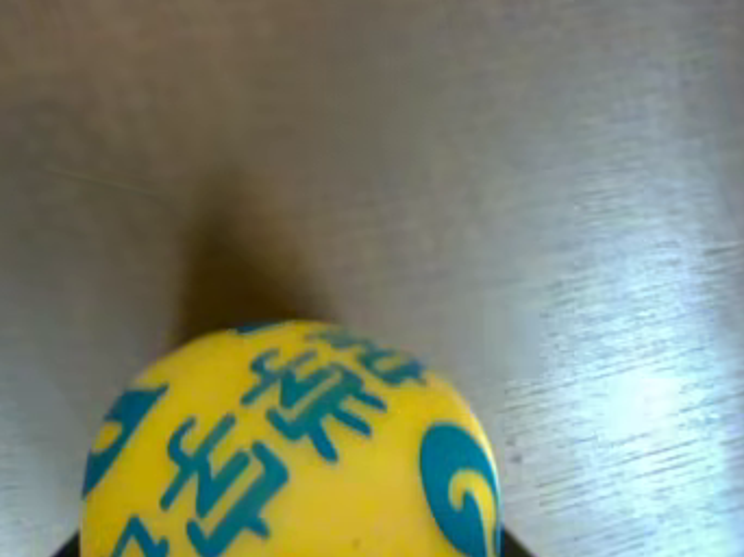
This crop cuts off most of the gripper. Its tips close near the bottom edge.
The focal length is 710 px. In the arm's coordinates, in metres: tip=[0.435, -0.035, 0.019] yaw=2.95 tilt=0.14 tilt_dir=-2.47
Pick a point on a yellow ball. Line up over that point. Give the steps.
Yellow ball: pixel (288, 551)
Spot straight below the gripper: (279, 433)
Offset right in the image: about -0.003 m
Offset up in the image: about 0.025 m (measured parallel to the ground, though from here the point appears below the landing spot)
Image right, in the arm's axes = (cos(yaw), sin(yaw)) = (cos(2.95), sin(2.95)) = (-0.982, 0.190)
Image up, in the arm's axes = (-sin(yaw), cos(yaw)) = (-0.190, -0.982)
Move = offset right * image right + offset up * image up = -0.003 * (-0.982, 0.190) + 0.025 * (-0.190, -0.982) = (-0.002, -0.025) m
Target = tip + move = (0.435, -0.035) + (-0.002, -0.025) = (0.433, -0.060) m
Distance to move = sqrt((-0.002)^2 + (-0.025)^2) = 0.025 m
Lined up already (within 0.02 m)? 0.025 >= 0.02, so no
